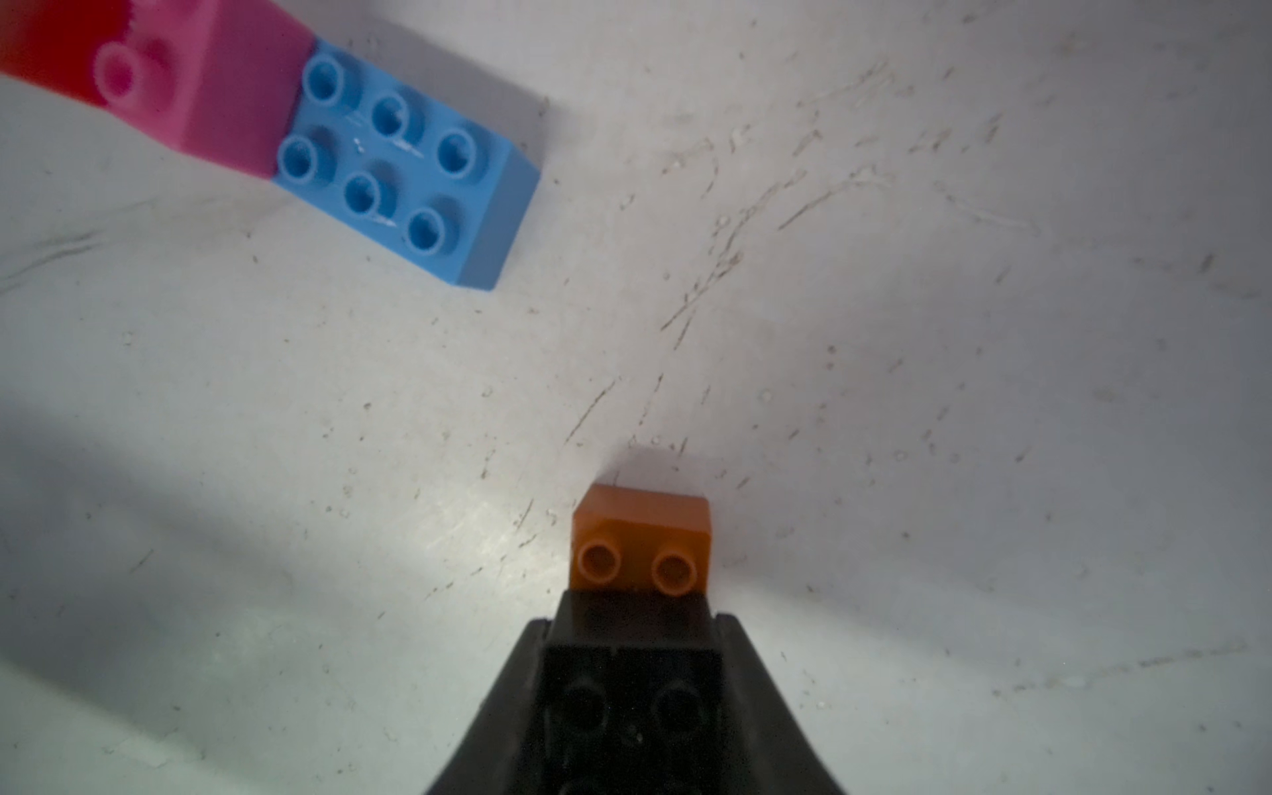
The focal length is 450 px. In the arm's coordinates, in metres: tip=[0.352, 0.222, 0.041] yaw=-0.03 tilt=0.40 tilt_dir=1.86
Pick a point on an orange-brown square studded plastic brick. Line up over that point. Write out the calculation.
Orange-brown square studded plastic brick: pixel (642, 534)
Spot straight below the gripper: (631, 643)
Error right in the image: about 0.001 m
Error up in the image: about 0.021 m
Image right, in the arm's axes = (cos(yaw), sin(yaw)) = (cos(-0.03), sin(-0.03)) = (1.000, -0.030)
Image up, in the arm's axes = (-sin(yaw), cos(yaw)) = (0.030, 1.000)
Move = error right * image right + error up * image up = 0.001 * (1.000, -0.030) + 0.021 * (0.030, 1.000) = (0.002, 0.021) m
Target = tip + move = (0.352, 0.222) + (0.002, 0.021) = (0.354, 0.243) m
Length of the move = sqrt(0.002^2 + 0.021^2) = 0.021 m
Lined up already (within 0.02 m)? 0.021 >= 0.02, so no
